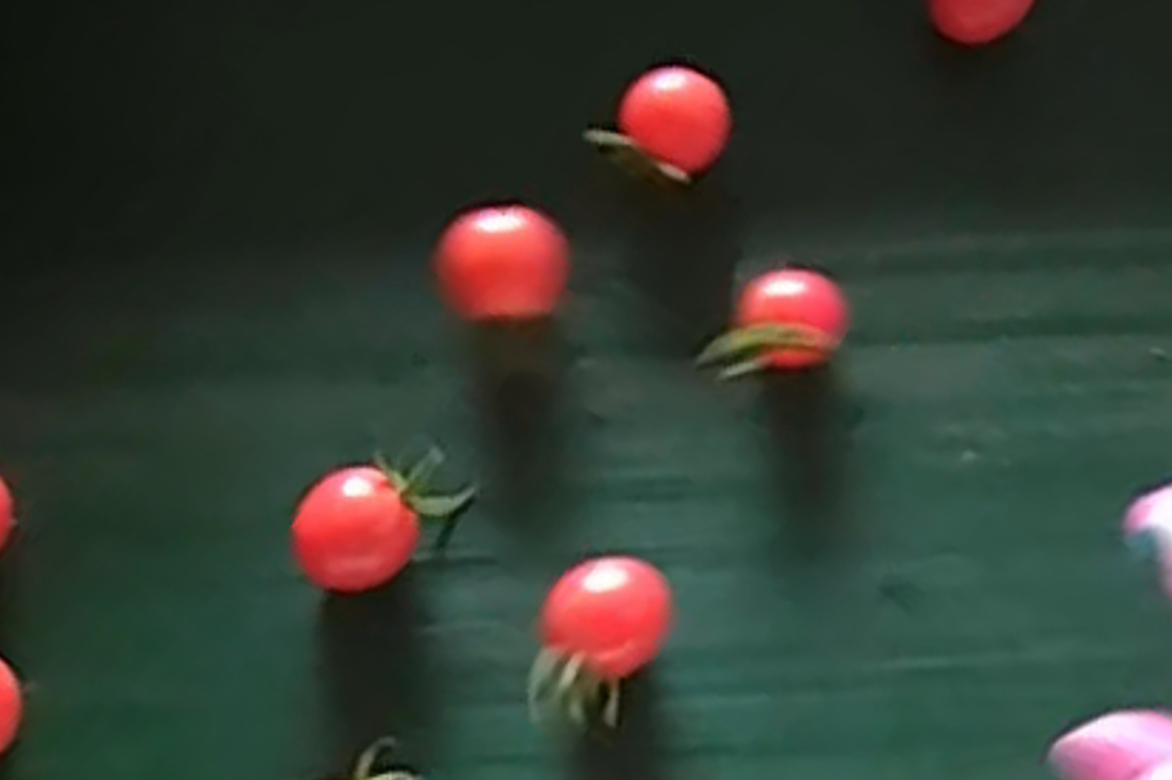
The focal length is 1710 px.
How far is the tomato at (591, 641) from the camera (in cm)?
36.1
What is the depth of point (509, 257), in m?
0.380
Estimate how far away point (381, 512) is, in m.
0.363
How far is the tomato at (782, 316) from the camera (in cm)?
38.3
